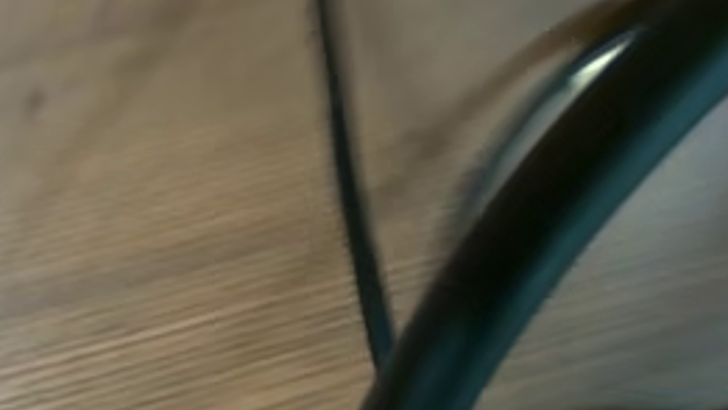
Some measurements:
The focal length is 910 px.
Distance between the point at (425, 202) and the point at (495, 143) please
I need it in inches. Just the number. 1.0
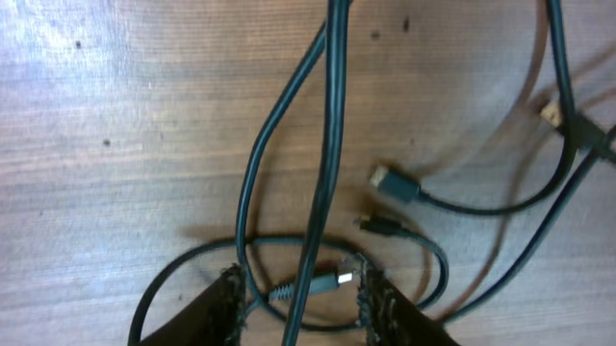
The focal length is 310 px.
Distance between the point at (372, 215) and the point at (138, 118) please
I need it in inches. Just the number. 5.8
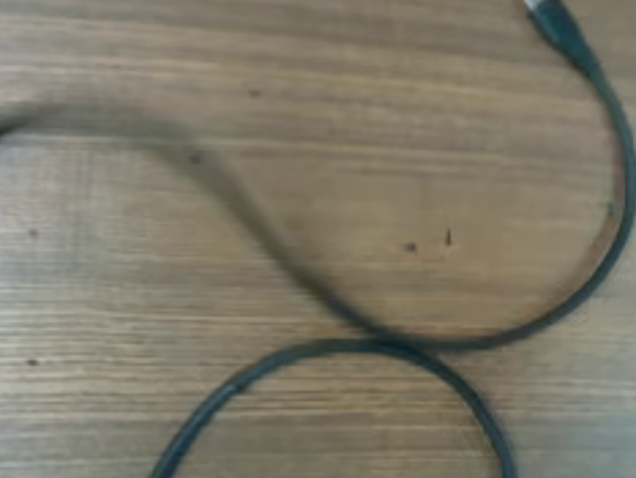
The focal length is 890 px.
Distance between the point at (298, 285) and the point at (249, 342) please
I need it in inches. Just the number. 1.2
